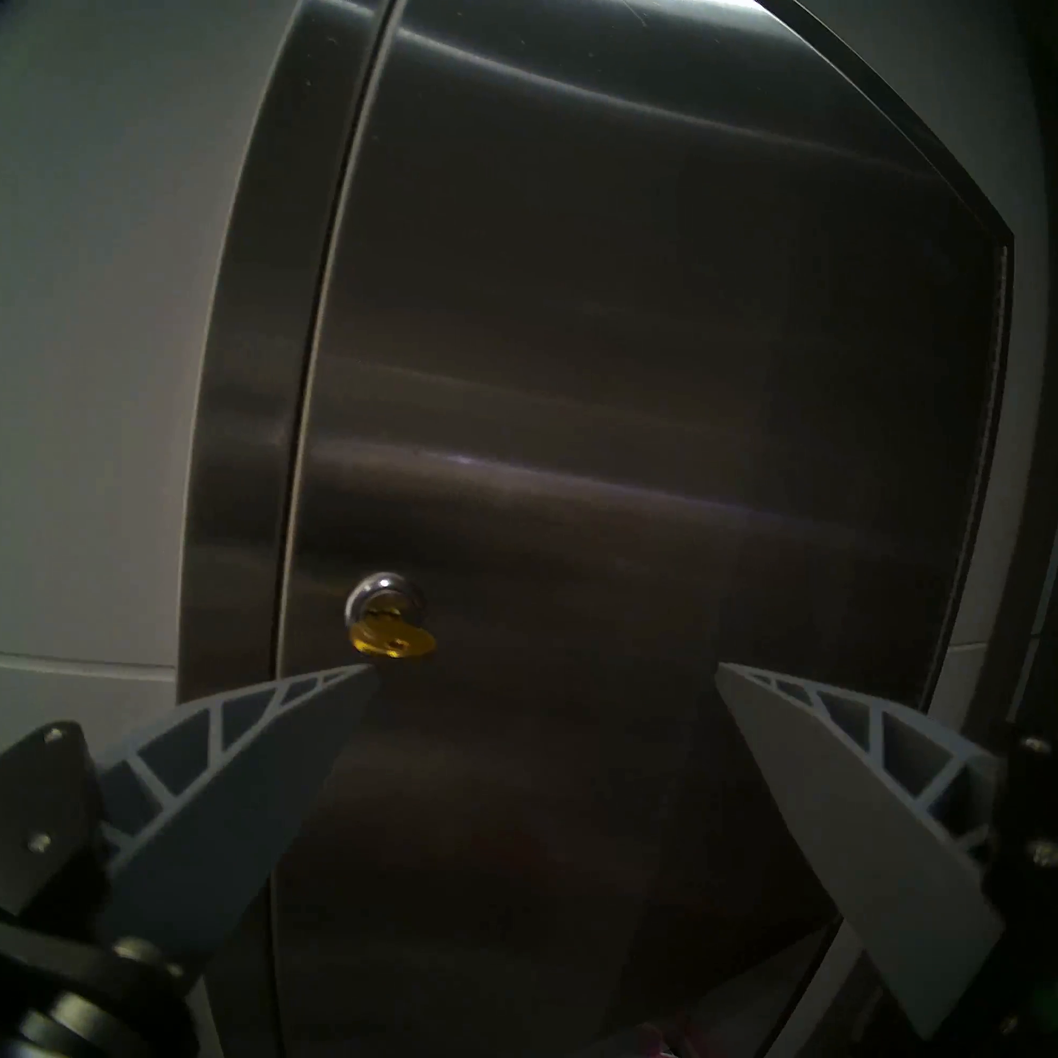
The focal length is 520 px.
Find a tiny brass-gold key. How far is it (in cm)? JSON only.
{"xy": [392, 640], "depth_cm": 13.9}
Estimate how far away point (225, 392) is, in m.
0.121
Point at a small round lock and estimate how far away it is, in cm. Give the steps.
Location: (385, 595)
Opposite edges: (370, 575), (398, 659)
Span in pixels = √((398 - 370)² + (659 - 575)²) = 89 px
Actual span ≈ 2.5 cm
Depth = focal length · actual span / span in pixels = 520 · 2.5 / 89 = 14.6 cm
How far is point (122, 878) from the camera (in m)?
0.047
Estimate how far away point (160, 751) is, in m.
0.068
